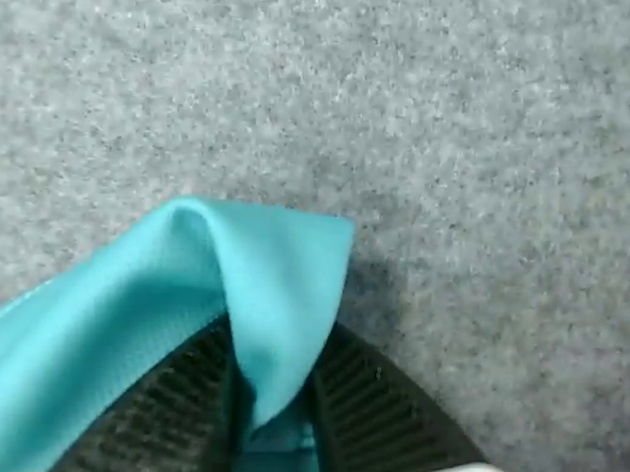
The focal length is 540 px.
- what is distance of the surface at (518, 395) to the camera
[mm] Format: JSON
- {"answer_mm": 126}
- what is distance of the surface at (624, 87) to the camera
[mm] Format: JSON
- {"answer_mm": 130}
- what is distance of the surface at (263, 413) to the camera
[mm] Format: JSON
- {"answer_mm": 113}
